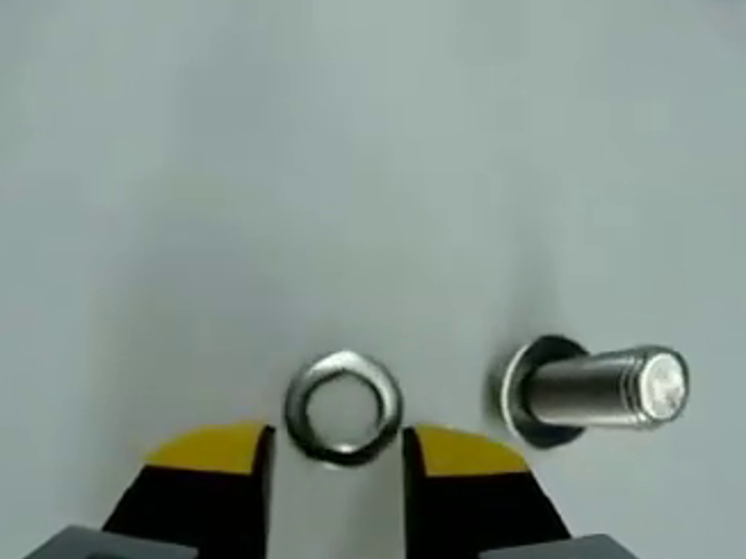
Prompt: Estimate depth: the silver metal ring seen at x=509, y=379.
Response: 129 millimeters

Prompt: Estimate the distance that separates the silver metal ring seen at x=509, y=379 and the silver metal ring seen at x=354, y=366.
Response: 47 millimeters

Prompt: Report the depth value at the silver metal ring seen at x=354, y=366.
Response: 139 millimeters

